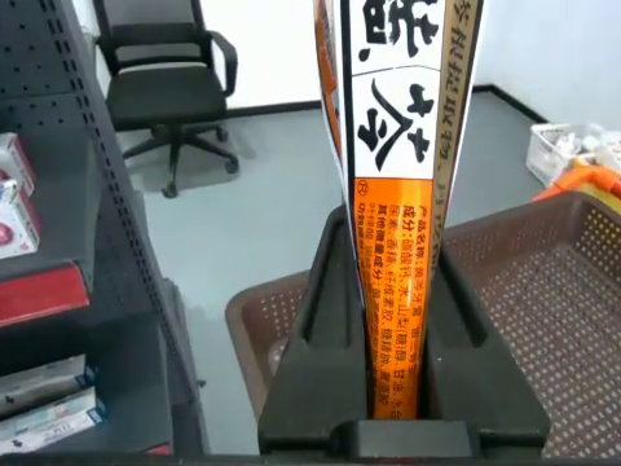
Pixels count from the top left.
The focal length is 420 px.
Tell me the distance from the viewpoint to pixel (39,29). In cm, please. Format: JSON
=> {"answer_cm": 58.6}
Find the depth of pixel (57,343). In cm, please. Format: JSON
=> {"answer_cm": 83.5}
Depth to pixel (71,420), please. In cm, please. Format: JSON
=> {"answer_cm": 69.0}
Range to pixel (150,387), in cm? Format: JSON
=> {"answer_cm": 77.9}
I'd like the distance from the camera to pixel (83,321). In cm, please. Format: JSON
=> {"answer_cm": 86.2}
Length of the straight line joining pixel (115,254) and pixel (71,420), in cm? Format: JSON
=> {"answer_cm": 27.4}
